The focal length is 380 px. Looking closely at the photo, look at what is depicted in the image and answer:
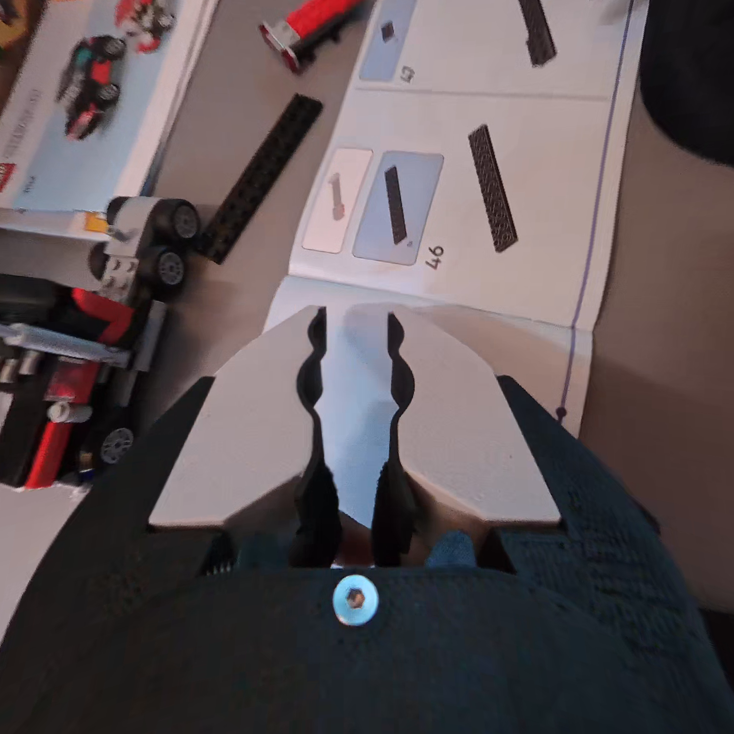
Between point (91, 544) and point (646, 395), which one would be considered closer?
point (91, 544)

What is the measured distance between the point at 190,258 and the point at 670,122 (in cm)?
21.4

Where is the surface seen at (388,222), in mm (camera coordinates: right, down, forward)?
(9, -66, 164)

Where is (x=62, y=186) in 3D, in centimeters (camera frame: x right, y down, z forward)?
(-17.2, -10.4, 20.2)

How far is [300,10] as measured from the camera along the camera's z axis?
182 mm

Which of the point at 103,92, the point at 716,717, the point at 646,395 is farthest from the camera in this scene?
the point at 103,92

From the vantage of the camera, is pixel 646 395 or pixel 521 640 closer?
pixel 521 640

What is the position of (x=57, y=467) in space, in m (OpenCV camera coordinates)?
(-0.117, 0.037, 0.144)

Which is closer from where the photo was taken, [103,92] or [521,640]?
[521,640]

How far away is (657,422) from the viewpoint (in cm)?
13.3

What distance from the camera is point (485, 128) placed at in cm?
16.2

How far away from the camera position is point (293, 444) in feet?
0.25

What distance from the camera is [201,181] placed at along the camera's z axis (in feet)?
0.62

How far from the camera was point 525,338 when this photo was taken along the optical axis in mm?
146

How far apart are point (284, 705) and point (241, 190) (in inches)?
7.55

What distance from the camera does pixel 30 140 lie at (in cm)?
21.5

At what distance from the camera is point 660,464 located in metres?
0.13

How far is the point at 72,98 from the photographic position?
0.21m

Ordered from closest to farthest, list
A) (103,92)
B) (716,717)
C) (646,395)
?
(716,717)
(646,395)
(103,92)

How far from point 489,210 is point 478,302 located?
4.1 centimetres

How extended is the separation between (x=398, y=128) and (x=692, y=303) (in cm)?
14.0

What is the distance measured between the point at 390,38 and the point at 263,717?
24.8 centimetres

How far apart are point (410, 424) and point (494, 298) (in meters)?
0.09
